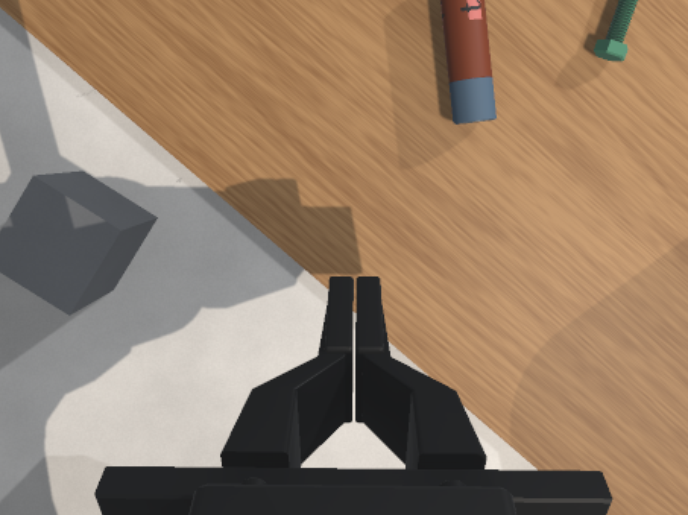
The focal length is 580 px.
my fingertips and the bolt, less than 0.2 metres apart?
yes
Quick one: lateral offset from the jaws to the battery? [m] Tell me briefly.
0.036 metres right to line up with the battery.
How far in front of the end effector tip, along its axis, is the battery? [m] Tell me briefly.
0.067 metres forward.
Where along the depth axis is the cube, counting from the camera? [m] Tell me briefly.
Close to 0.177 metres.
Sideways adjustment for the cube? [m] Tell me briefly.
Approximately 0.088 metres left.
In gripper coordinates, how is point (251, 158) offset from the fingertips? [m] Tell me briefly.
You'd move 0.037 metres left, 0.012 metres up and 0.065 metres forward.
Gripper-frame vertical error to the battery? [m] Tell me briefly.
Shift 0.052 metres up to line up.
